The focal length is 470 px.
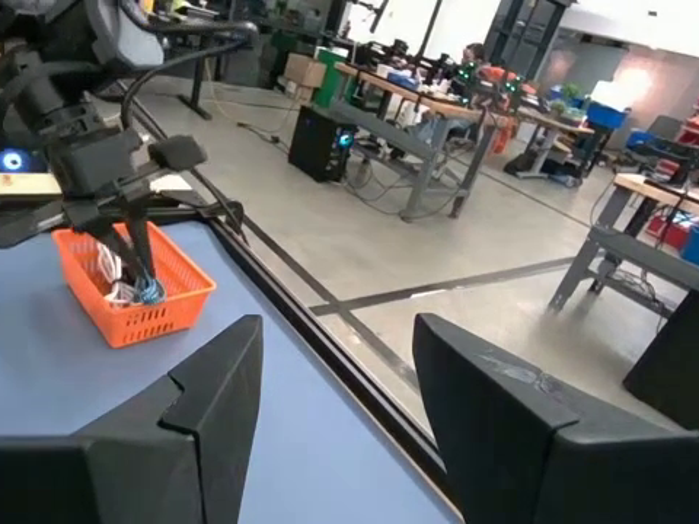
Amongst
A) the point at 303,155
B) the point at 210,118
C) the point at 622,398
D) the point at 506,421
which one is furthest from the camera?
the point at 210,118

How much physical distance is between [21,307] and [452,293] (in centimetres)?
243.2

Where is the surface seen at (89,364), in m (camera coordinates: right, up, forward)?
(-0.233, -0.092, 0.401)

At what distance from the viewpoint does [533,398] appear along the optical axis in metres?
0.070

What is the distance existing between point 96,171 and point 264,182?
3.020 meters

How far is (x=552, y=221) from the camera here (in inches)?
174.15

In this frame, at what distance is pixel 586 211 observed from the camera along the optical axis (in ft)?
16.258

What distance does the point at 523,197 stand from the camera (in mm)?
4912

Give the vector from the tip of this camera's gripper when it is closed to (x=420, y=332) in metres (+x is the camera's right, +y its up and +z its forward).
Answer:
(0.015, 0.002, -0.004)

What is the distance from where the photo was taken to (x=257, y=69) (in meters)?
5.275

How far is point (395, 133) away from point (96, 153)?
3.221 m

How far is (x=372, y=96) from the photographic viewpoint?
150.02 inches

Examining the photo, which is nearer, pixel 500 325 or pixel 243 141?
pixel 500 325

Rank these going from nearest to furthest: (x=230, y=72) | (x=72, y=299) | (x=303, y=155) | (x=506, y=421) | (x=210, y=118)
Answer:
(x=506, y=421) < (x=72, y=299) < (x=303, y=155) < (x=210, y=118) < (x=230, y=72)

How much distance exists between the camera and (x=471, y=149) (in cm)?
383.9

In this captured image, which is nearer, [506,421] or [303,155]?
[506,421]

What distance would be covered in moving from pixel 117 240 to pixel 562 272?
356.7 centimetres

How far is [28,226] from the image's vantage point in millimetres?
339

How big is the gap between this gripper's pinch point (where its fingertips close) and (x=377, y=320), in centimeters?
209.4

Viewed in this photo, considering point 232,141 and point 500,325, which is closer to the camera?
point 500,325

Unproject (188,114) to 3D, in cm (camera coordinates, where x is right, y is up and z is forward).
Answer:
(-149.9, 137.8, 424.4)

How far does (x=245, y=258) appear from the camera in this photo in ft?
2.027

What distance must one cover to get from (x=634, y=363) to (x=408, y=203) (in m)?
1.652

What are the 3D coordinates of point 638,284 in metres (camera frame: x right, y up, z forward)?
(1.953, -0.151, 3.383)

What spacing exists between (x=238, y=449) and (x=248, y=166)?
3.566 metres

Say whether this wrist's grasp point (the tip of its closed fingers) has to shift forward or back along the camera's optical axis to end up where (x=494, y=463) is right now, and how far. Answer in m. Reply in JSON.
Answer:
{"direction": "back", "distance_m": 0.035}

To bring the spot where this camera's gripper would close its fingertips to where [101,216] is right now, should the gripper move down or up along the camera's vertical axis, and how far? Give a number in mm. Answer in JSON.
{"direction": "up", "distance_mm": 55}
